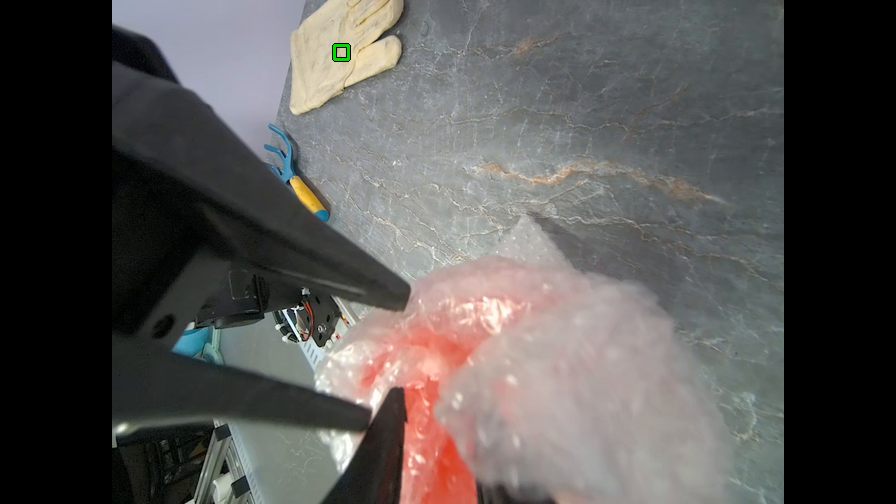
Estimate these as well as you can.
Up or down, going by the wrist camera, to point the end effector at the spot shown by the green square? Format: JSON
{"estimate": "up"}
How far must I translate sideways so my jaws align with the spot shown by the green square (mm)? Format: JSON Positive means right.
{"right_mm": -131}
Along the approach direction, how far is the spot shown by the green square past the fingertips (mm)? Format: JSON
{"estimate_mm": 387}
